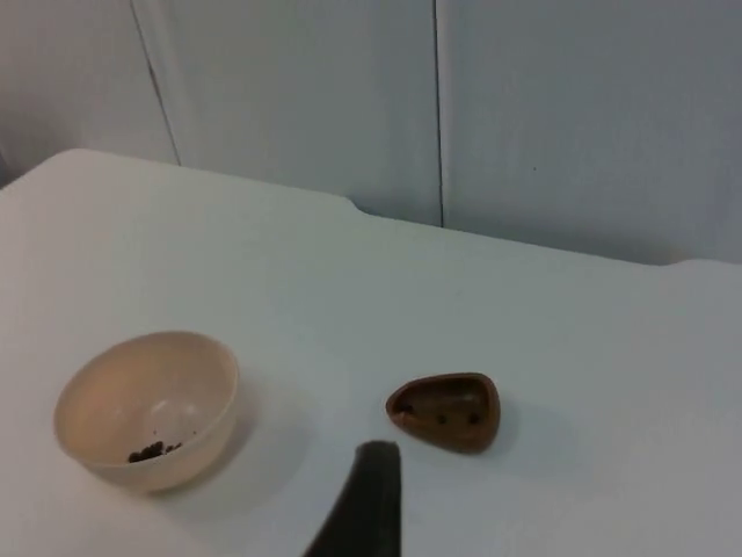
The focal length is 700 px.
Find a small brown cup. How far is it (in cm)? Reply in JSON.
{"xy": [446, 411], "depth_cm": 59.2}
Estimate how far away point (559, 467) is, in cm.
55.9
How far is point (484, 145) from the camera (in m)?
0.775
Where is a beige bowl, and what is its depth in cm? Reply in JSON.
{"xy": [122, 384], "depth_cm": 62.0}
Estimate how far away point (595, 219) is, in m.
0.774
